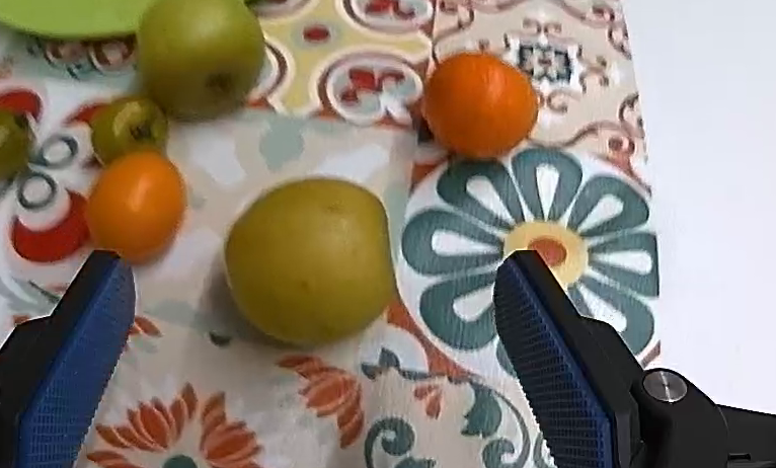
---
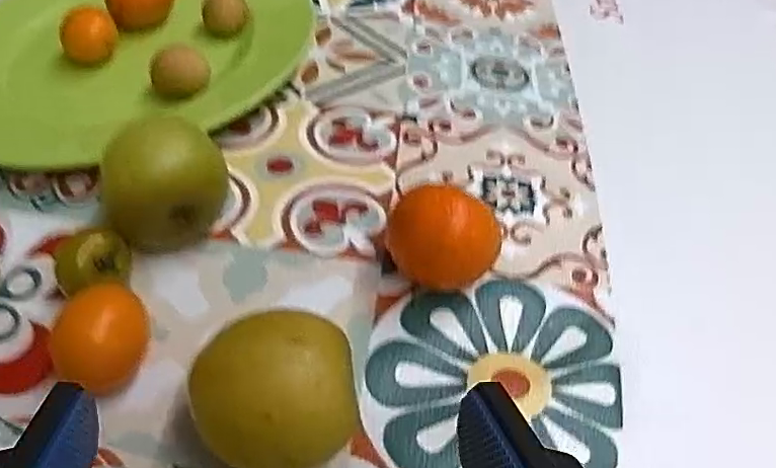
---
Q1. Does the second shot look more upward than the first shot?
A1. yes

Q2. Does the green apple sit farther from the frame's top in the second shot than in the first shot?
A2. yes

